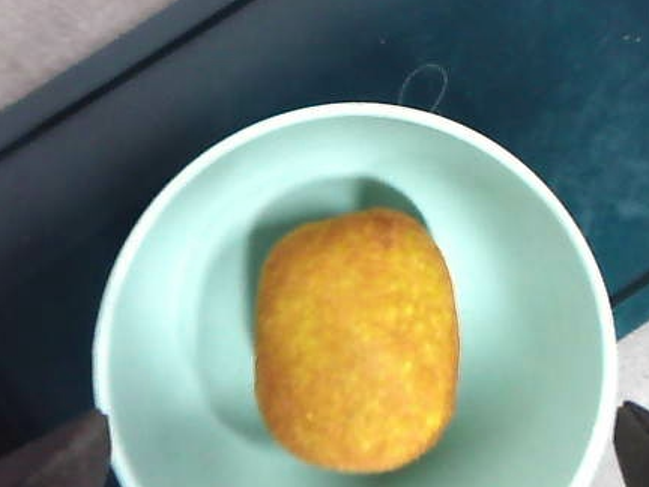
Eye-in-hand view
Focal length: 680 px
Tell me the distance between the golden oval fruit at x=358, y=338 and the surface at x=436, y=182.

~5.1 cm

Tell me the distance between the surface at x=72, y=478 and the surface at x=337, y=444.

~7.6 cm

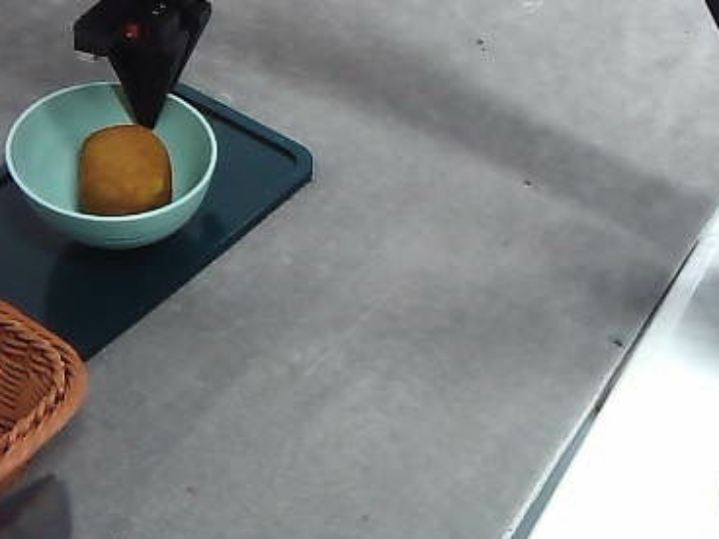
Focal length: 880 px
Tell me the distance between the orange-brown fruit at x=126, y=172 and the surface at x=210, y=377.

~13.6 cm

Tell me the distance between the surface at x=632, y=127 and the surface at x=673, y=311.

~20.9 cm

